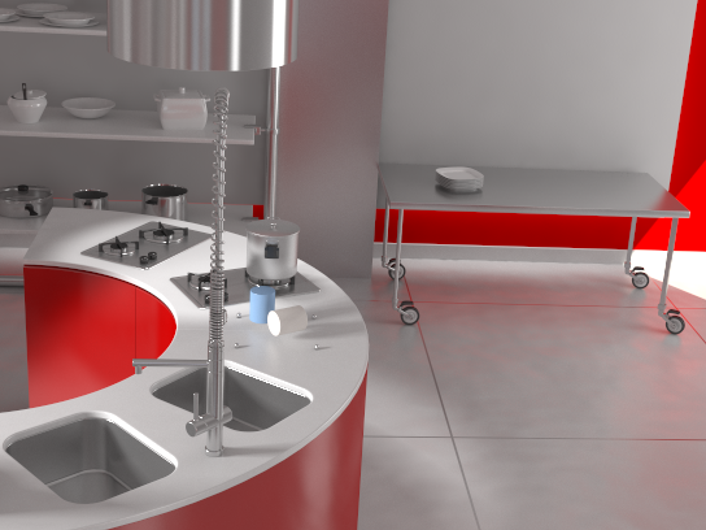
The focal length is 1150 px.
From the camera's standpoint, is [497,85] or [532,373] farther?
[497,85]

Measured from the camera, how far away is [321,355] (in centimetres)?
354

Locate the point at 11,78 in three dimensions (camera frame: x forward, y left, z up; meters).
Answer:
(6.14, 1.81, 0.99)

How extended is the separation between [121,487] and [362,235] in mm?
3534

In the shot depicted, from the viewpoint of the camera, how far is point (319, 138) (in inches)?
248

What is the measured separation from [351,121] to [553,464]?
2.37m

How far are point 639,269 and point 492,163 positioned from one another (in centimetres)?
107

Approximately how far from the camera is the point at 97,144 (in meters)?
6.30

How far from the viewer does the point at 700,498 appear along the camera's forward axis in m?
4.55

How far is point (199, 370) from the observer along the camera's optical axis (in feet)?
11.4

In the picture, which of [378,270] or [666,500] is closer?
[666,500]

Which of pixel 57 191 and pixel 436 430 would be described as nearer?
pixel 436 430

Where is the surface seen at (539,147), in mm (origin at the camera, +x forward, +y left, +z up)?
(6467, -1053, 664)

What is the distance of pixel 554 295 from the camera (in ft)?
21.4

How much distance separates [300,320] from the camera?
3605 mm

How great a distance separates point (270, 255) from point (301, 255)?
8.45 feet

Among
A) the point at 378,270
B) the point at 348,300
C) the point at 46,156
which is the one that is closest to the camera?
the point at 348,300

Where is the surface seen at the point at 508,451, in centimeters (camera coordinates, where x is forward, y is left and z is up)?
(482, -65, -78)

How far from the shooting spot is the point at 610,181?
248 inches

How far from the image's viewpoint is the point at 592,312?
630 centimetres

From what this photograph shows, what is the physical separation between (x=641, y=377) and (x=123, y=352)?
263cm

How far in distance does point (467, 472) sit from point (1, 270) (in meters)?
3.09

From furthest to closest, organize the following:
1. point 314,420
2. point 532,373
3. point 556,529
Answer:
1. point 532,373
2. point 556,529
3. point 314,420
